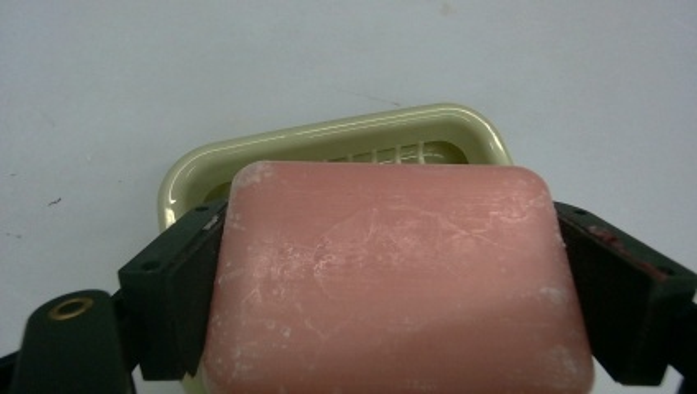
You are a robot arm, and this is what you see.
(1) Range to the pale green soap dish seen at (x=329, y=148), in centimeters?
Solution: About 13.0 cm from the camera.
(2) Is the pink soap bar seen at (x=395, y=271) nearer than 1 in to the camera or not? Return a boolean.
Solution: False
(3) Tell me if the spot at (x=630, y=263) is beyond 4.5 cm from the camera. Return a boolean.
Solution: True
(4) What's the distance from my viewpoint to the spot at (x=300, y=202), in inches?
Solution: Estimated at 2.8 in.
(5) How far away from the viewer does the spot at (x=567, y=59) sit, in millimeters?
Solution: Close to 199 mm.
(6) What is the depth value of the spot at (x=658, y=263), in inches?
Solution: About 2.5 in from the camera.
